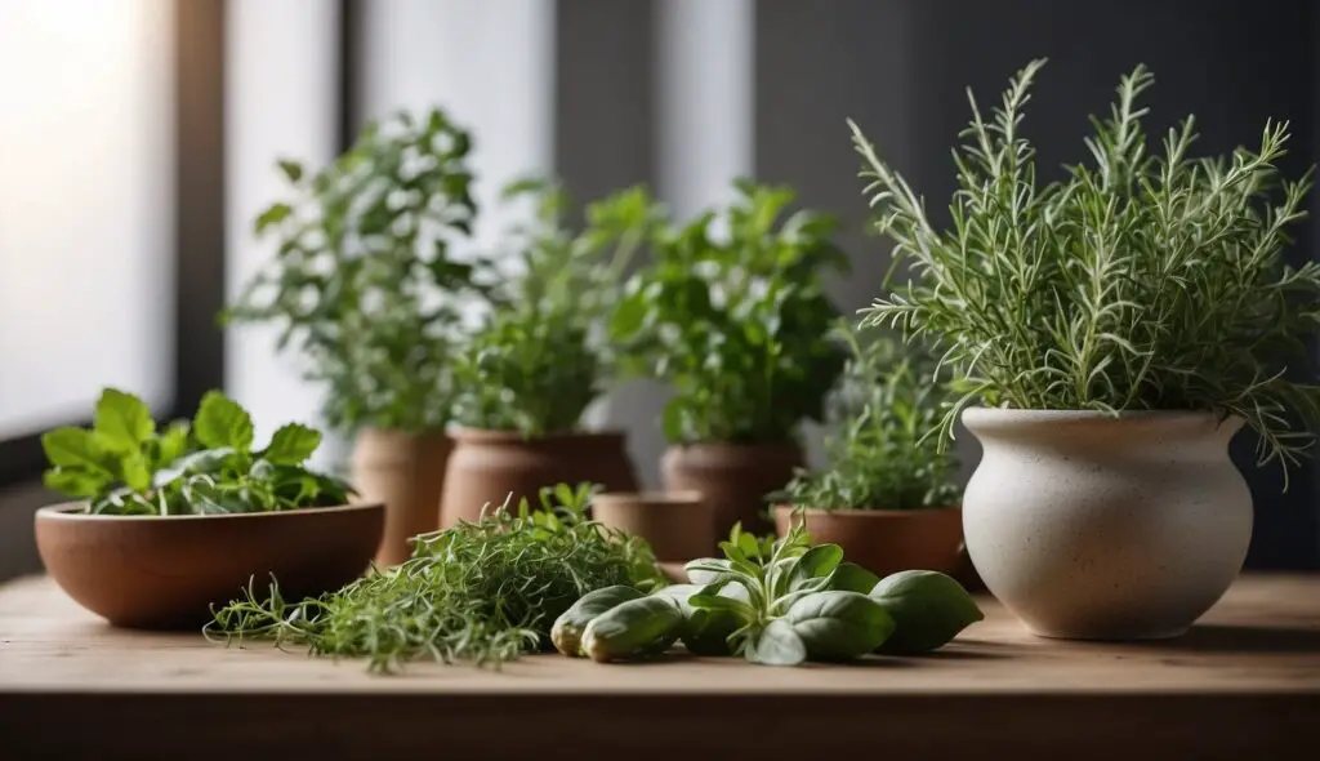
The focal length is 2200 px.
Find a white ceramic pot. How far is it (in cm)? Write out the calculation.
Pixel: (1105, 520)
Edge pixels: (963, 503), (1251, 533)
Size in pixels = √((1251 - 963)² + (533 - 503)²) = 290 px
True size ≈ 13.3 cm
Depth = focal length · true size / size in pixels = 2200 · 13.3 / 290 = 100.9 cm
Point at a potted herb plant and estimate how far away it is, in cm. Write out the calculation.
Pixel: (379, 301)
Edge pixels: (371, 125), (391, 561)
Size in pixels = √((391 - 371)² + (561 - 125)²) = 436 px
True size ≈ 29.7 cm
Depth = focal length · true size / size in pixels = 2200 · 29.7 / 436 = 149.9 cm
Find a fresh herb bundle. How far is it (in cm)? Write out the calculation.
Pixel: (458, 591)
Edge pixels: (213, 639), (645, 543)
Size in pixels = √((645 - 213)² + (639 - 543)²) = 443 px
True size ≈ 20.8 cm
Depth = focal length · true size / size in pixels = 2200 · 20.8 / 443 = 103.3 cm
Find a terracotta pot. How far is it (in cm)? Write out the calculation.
Pixel: (200, 559)
Edge pixels: (47, 566), (379, 541)
Size in pixels = √((379 - 47)² + (566 - 541)²) = 333 px
True size ≈ 16.6 cm
Depth = focal length · true size / size in pixels = 2200 · 16.6 / 333 = 109.7 cm
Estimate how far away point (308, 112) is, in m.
2.027
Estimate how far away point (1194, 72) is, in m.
1.475
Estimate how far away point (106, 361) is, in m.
1.786
